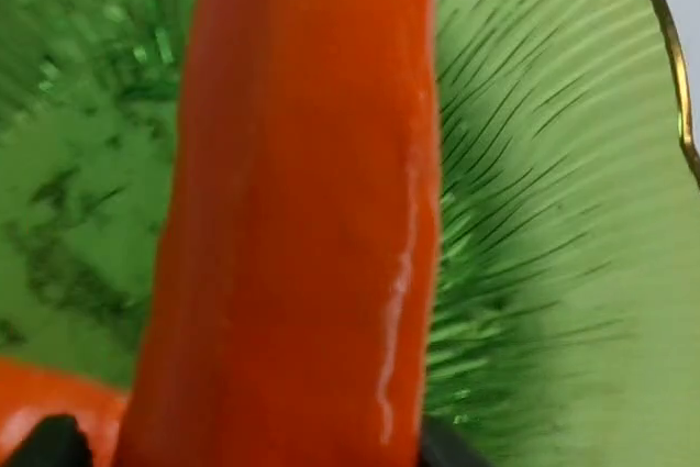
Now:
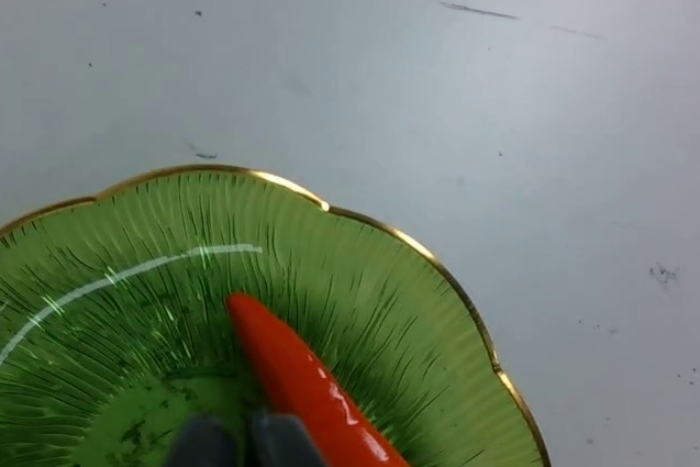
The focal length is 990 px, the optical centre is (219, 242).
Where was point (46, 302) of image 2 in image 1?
out of view
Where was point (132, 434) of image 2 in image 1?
[52, 191]
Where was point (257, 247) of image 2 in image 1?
out of view
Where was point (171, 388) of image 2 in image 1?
[130, 115]
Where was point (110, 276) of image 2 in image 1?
out of view
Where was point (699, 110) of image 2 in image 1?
out of view
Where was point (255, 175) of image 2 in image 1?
out of view
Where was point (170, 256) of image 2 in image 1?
out of view
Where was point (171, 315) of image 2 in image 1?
out of view
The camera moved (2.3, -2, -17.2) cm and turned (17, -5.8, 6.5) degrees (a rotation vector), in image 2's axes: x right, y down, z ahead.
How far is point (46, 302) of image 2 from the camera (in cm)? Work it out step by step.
Match in image 1: out of view, so can't triangulate
Depth ≈ 37.6 cm
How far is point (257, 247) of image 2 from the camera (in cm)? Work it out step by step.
Match in image 1: out of view, so can't triangulate
Depth ≈ 40.9 cm
